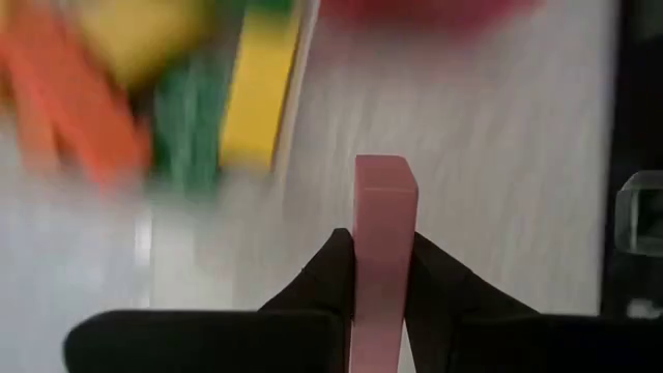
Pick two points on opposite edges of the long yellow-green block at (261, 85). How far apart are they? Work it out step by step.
True size ≈ 2.5 cm
Endpoints: (233, 80), (287, 91)
Size in pixels = √((287 - 233)² + (91 - 80)²) = 55 px
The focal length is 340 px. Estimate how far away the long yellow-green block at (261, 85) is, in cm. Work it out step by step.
Depth = focal length · true size / size in pixels = 340 · 2.5 / 55 = 15.5 cm
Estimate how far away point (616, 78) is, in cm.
23.3
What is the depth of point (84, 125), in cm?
12.7
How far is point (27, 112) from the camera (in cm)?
13.8
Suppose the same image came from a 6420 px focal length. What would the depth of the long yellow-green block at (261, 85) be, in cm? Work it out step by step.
Depth = focal length · true size / size in pixels = 6420 · 2.5 / 55 = 291.8 cm
